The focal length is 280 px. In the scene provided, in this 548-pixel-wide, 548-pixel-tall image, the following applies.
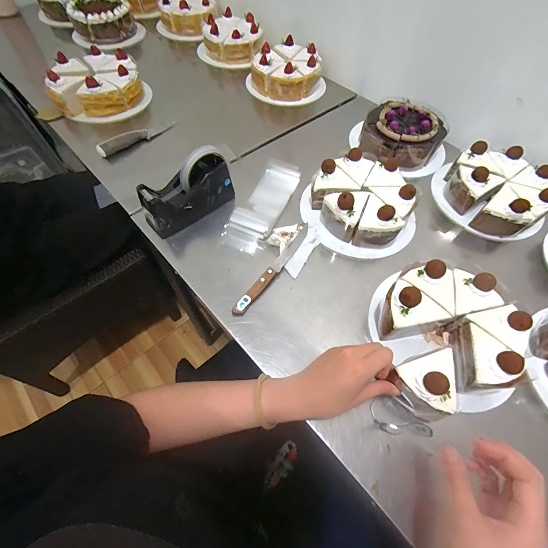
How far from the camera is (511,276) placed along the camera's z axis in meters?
0.520

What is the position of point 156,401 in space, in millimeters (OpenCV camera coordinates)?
(-146, 159, 346)

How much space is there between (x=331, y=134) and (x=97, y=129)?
21.25 inches

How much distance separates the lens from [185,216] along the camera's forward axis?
1.573 ft

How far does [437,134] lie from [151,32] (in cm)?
95.9

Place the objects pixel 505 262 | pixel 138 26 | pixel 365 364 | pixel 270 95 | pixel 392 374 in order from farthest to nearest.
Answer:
pixel 138 26, pixel 270 95, pixel 505 262, pixel 392 374, pixel 365 364

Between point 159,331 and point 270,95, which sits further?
point 159,331

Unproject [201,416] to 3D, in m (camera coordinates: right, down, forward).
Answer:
(-0.086, 0.170, 0.332)

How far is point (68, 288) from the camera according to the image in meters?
0.716

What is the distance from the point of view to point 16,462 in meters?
0.500

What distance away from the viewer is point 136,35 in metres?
0.837

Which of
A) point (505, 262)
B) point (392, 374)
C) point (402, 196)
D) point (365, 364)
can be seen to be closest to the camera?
point (365, 364)

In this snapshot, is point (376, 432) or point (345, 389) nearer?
point (345, 389)

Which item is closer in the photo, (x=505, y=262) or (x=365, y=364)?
(x=365, y=364)

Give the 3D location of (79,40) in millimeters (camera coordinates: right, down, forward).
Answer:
(-565, -677, 806)

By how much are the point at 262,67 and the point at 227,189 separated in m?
0.381

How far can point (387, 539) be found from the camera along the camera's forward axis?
450mm

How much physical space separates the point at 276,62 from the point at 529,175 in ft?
1.981

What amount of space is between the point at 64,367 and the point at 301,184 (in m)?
0.943

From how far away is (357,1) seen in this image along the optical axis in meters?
0.648

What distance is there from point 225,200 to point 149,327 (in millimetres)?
770

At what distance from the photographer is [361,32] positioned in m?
0.678

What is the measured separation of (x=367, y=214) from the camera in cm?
45.1
